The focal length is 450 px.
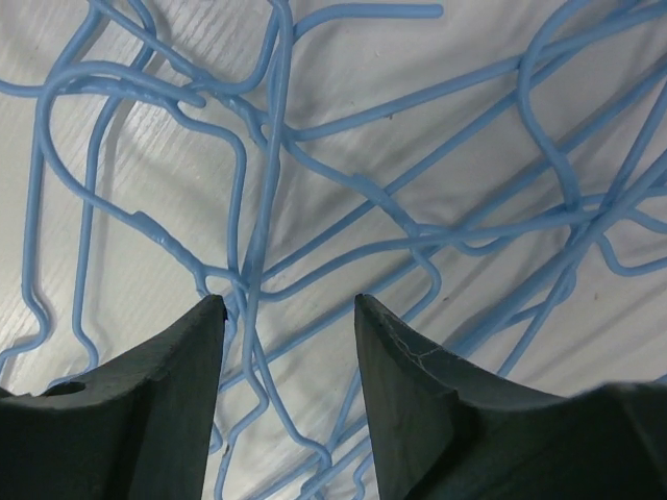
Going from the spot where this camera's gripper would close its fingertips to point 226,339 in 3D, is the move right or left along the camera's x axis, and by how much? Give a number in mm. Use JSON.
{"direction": "left", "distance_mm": 33}

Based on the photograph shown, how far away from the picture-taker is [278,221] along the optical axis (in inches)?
7.05

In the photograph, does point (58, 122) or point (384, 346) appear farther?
point (58, 122)

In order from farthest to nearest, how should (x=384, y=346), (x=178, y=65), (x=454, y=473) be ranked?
(x=178, y=65) > (x=384, y=346) > (x=454, y=473)

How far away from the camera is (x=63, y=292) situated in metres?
0.19

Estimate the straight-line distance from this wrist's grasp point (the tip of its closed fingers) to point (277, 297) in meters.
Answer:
0.04

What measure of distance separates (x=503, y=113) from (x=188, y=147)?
11.6 cm

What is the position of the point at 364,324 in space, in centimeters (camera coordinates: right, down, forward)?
(0.8, 2.1, 13.1)

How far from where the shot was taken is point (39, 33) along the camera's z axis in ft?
0.49

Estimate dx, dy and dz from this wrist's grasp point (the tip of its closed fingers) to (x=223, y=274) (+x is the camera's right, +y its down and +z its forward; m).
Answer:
(-0.031, -0.007, 0.037)

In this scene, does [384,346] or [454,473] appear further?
[384,346]

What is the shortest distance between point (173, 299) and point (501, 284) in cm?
13.9

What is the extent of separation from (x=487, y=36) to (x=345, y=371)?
0.14 metres

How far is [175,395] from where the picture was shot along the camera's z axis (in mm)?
84

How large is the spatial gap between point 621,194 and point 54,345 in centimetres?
24.8

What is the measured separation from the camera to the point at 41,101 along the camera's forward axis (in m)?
0.16

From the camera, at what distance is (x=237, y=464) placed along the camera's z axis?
0.23m

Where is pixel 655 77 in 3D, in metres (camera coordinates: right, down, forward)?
(0.109, -0.059, 0.164)

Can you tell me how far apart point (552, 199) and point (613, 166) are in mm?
23

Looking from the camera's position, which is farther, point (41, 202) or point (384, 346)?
point (41, 202)

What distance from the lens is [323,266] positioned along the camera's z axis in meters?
0.19

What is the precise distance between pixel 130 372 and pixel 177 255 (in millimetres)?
108

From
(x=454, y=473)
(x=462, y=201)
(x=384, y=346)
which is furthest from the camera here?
(x=462, y=201)

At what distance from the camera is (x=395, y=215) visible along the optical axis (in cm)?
17.9

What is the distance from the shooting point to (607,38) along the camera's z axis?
15.9 centimetres

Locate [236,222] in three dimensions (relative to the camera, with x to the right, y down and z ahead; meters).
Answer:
(-0.039, -0.011, 0.179)

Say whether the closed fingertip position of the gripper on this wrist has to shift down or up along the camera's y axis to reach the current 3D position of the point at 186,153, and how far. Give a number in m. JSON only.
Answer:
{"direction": "up", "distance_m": 0.054}
